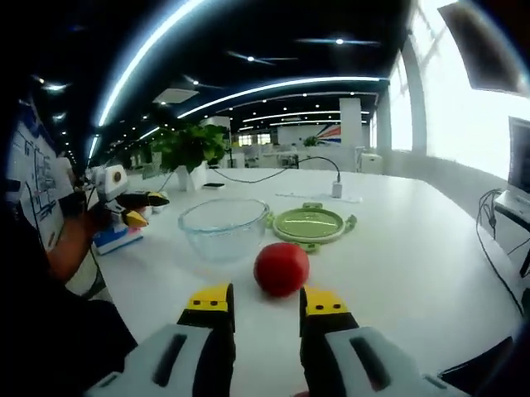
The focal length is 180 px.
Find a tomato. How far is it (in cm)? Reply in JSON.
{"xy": [281, 269], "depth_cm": 18.2}
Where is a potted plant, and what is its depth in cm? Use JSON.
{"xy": [192, 149], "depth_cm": 65.1}
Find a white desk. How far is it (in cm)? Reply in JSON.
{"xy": [414, 265], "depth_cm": 20.1}
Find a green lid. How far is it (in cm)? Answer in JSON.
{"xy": [309, 223], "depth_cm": 37.6}
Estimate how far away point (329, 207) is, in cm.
47.8
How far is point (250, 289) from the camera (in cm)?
20.6
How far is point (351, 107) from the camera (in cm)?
436.0
